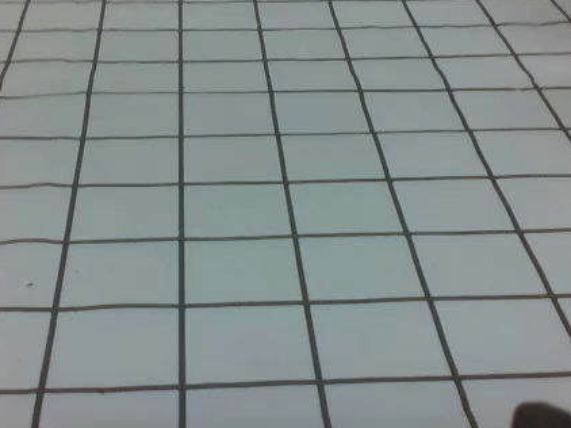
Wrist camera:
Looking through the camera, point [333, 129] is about 15.6 inches away.
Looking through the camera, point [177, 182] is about 14.0 inches away.
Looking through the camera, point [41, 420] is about 10.1 inches away.
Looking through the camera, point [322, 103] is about 16.3 inches away.
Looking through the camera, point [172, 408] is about 10.4 inches away.
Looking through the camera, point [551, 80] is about 17.6 inches away.
